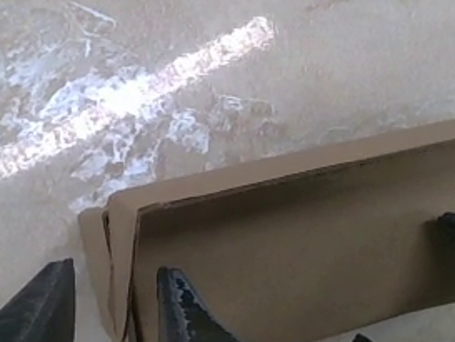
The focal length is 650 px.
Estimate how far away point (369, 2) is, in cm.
30.3
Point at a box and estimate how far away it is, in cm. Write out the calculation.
Position in the image: (315, 242)
Edge pixels: (370, 137), (413, 310)
Apparent size = √((413 − 370)² + (310 − 137)²) = 178 px
Actual size ≈ 5.5 cm
Depth = focal length × actual size ÷ apparent size = 650 × 5.5 ÷ 178 = 20.1 cm
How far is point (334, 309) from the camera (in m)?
0.193
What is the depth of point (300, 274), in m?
0.193
